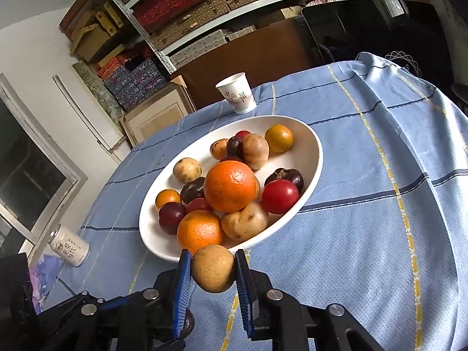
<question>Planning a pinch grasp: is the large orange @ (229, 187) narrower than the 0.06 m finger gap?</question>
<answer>Yes</answer>
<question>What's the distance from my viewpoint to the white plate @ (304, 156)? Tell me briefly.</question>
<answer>About 0.226 m from the camera.</answer>
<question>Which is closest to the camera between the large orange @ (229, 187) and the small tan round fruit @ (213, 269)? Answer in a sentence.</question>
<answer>It's the small tan round fruit.</answer>
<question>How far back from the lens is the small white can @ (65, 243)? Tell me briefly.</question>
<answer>Around 0.347 m.</answer>
